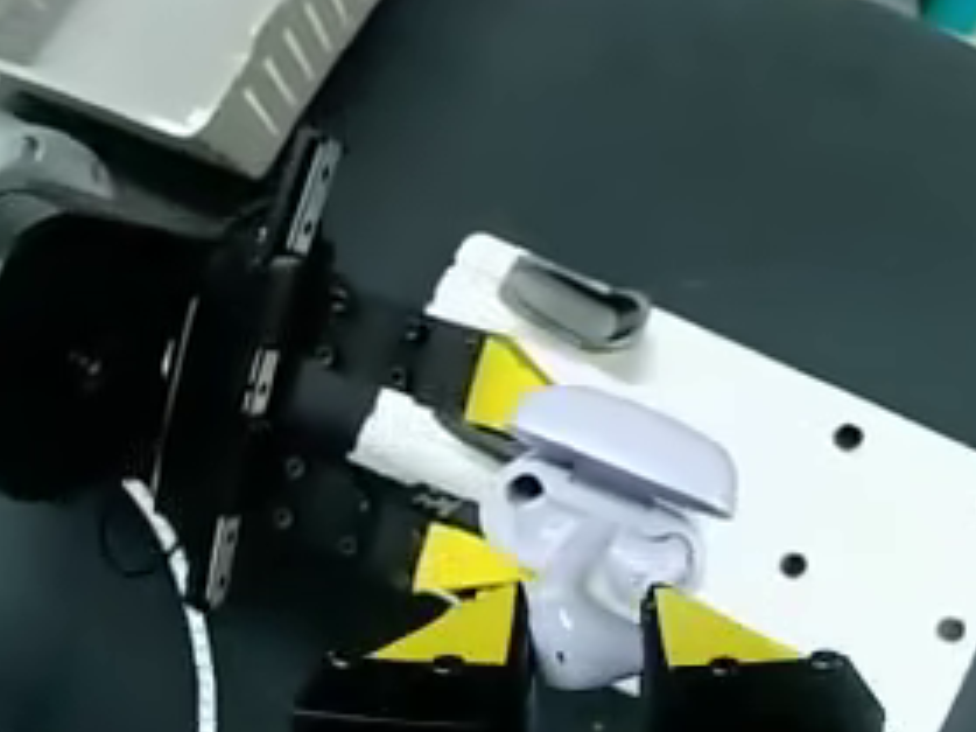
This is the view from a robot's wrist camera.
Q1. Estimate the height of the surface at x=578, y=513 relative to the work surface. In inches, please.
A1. 6.9in

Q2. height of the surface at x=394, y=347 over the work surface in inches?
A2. 6.6in

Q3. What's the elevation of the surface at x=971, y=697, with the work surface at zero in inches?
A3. 0.0in

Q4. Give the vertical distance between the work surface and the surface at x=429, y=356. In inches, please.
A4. 6.7in

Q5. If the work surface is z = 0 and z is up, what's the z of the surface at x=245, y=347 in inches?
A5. 6.7in

